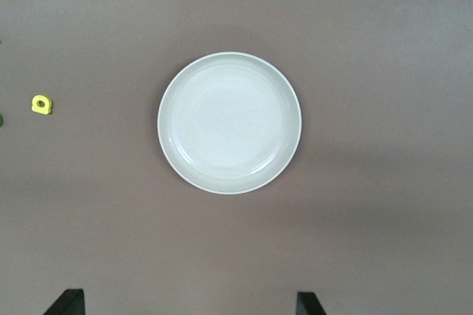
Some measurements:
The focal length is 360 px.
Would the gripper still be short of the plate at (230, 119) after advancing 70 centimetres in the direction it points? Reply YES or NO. NO.
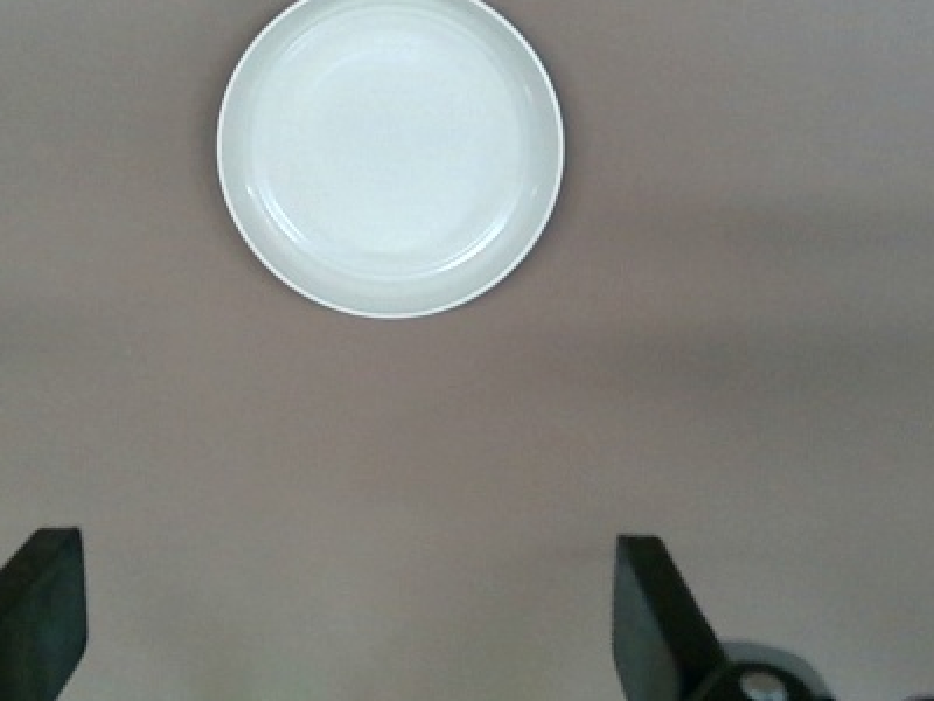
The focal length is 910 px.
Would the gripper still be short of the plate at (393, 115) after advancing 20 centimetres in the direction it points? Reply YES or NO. YES.
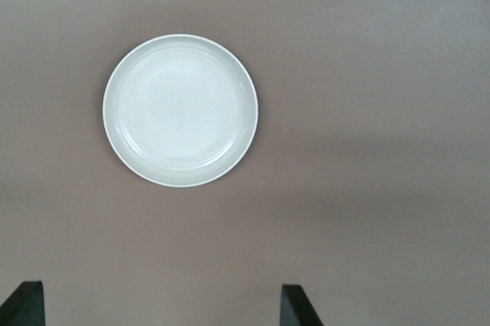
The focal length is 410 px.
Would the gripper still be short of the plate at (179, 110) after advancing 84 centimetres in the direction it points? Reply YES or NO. NO.
